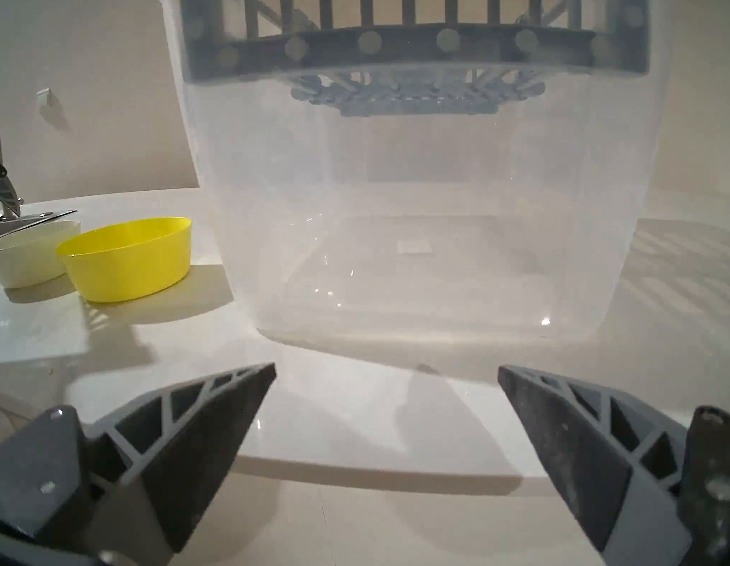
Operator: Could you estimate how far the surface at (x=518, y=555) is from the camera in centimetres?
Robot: 9.7
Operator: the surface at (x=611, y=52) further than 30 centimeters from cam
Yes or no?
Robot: no
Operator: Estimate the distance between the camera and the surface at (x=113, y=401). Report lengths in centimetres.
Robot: 16.4
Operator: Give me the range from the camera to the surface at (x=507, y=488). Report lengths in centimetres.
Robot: 11.9
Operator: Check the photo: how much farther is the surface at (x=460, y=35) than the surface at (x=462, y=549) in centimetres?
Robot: 2.7
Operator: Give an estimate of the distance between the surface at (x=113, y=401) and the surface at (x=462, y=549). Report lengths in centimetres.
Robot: 17.2
